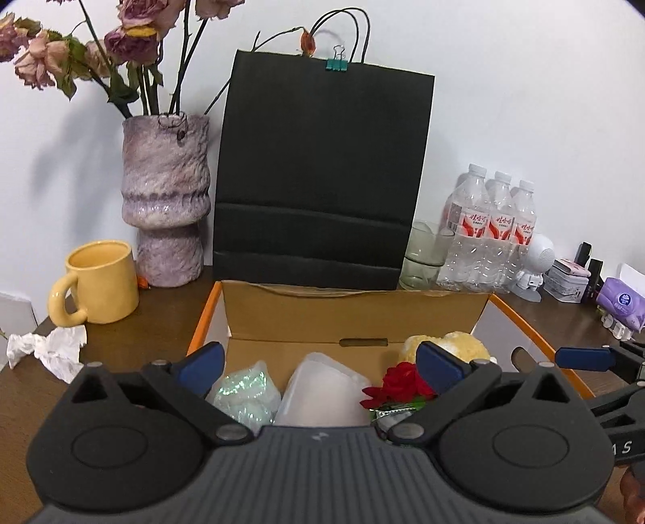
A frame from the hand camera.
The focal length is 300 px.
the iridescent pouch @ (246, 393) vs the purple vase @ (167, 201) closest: The iridescent pouch
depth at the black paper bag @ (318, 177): 358 millimetres
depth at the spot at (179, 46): 344 millimetres
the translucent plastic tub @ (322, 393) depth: 202 millimetres
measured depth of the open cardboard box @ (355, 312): 324 millimetres
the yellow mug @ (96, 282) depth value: 275 millimetres
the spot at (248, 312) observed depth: 308 millimetres
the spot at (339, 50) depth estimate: 379 millimetres
